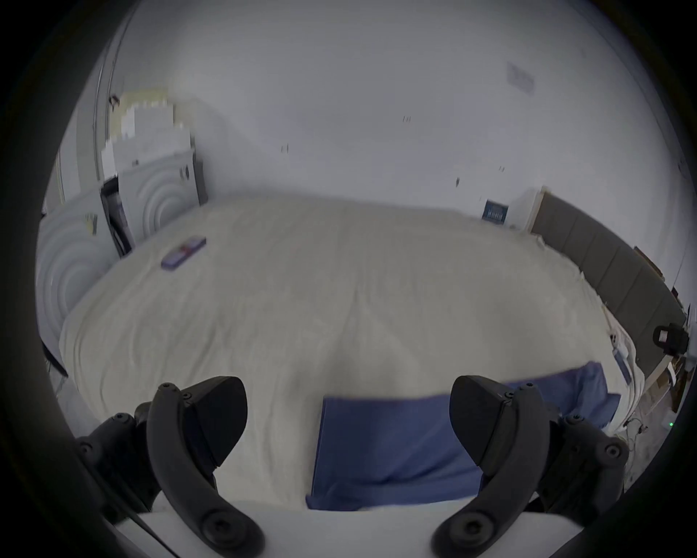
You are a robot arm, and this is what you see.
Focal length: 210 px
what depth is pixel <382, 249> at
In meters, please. 0.582 meters, roughly.
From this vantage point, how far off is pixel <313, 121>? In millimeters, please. Close to 871 millimeters.
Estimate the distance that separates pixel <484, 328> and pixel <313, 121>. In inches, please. 45.9 inches
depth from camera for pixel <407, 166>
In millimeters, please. The depth is 973 millimeters.
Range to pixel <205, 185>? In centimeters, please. It's 110.2 centimeters away.
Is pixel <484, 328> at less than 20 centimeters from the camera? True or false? False.
